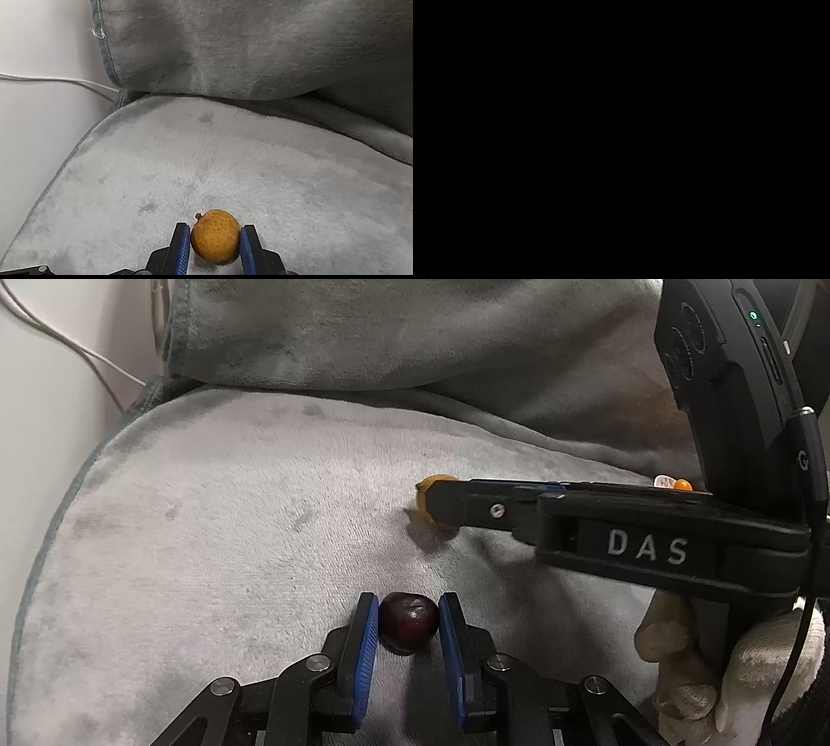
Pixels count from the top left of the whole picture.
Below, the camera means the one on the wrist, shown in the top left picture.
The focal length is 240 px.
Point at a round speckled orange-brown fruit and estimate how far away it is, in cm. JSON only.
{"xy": [215, 241], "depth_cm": 12.2}
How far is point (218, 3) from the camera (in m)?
0.13
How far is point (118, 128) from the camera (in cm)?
24.7
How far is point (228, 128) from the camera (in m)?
0.19
